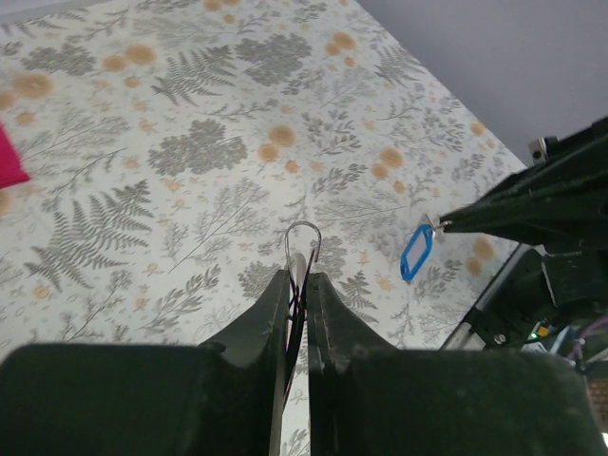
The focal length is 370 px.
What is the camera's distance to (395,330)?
1.551ft

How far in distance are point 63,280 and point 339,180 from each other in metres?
0.37

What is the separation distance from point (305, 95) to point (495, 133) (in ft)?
1.36

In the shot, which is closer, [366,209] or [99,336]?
[99,336]

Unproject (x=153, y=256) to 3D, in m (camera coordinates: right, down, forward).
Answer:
(-0.175, 0.027, 0.421)

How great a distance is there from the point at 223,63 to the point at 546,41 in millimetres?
538

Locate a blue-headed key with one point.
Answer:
(417, 253)

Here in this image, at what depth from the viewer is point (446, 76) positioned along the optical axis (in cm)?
75.8

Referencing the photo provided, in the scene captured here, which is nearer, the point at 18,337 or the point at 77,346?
the point at 77,346

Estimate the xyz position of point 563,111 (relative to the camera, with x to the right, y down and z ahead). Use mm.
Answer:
(459, -216, 650)

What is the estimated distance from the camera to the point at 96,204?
16.75 inches

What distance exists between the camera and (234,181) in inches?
19.40

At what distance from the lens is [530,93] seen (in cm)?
67.0

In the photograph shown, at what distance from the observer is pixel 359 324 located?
0.09m

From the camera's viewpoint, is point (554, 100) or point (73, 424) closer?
point (73, 424)

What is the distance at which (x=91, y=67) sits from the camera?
50.2 centimetres

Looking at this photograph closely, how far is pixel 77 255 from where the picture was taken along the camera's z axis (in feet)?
1.30

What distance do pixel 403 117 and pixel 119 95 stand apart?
17.77 inches
